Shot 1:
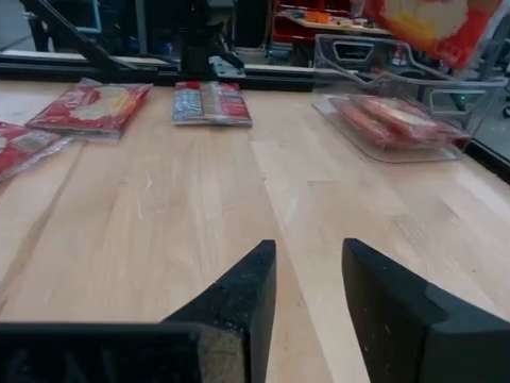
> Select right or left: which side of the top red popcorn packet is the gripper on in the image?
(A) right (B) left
B
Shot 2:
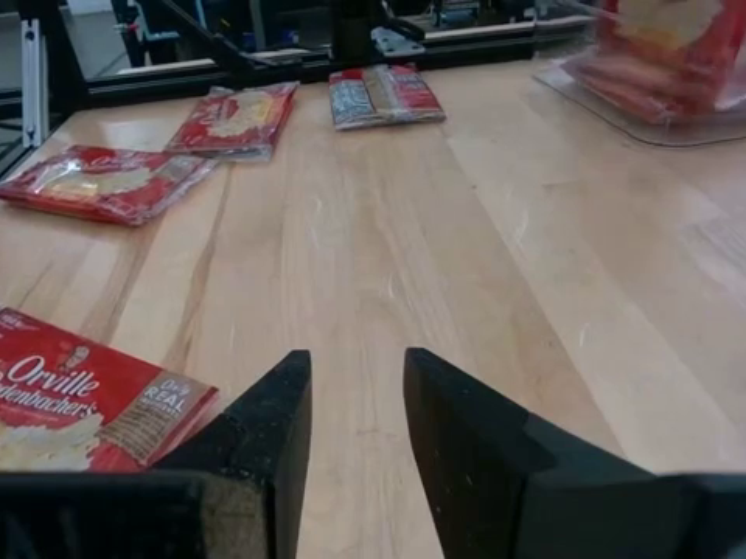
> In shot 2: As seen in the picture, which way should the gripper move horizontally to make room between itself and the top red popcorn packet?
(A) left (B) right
B
